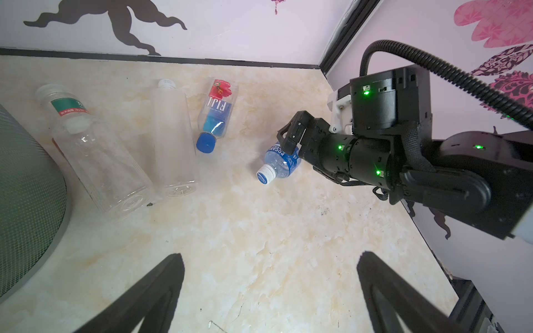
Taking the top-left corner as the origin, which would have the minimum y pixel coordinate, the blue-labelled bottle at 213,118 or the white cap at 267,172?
the blue-labelled bottle
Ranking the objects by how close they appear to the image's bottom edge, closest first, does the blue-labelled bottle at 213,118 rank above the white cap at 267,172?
no
